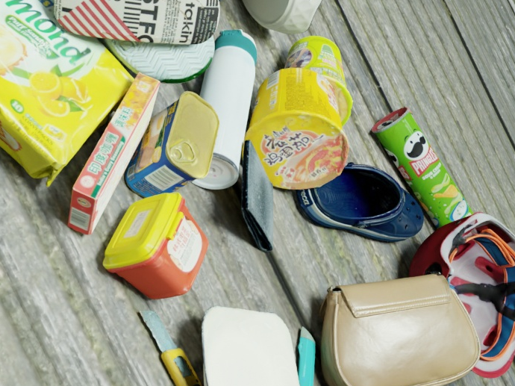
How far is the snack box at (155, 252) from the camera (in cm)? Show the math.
Edges: (184, 199), (129, 283)
Physical size across the line of sight ≈ 10.3 cm
Apparent size = √((184 - 129)² + (283 - 199)²) = 100 px
Focal length ≈ 680 px
Depth = focal length · physical size / apparent size = 680 · 10.3 / 100 = 70.0 cm
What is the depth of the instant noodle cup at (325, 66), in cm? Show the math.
Edges: (288, 50), (351, 112)
Physical size across the line of sight ≈ 12.9 cm
Apparent size = √((351 - 288)² + (112 - 50)²) = 88 px
Depth = focal length · physical size / apparent size = 680 · 12.9 / 88 = 99.7 cm
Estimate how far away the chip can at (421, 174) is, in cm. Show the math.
Edges: (388, 113), (457, 220)
Physical size across the line of sight ≈ 21.8 cm
Apparent size = √((457 - 388)² + (220 - 113)²) = 127 px
Depth = focal length · physical size / apparent size = 680 · 21.8 / 127 = 116.7 cm
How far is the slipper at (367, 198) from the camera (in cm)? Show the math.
Edges: (295, 193), (423, 225)
Physical size across the line of sight ≈ 19.3 cm
Apparent size = √((423 - 295)² + (225 - 193)²) = 132 px
Depth = focal length · physical size / apparent size = 680 · 19.3 / 132 = 99.4 cm
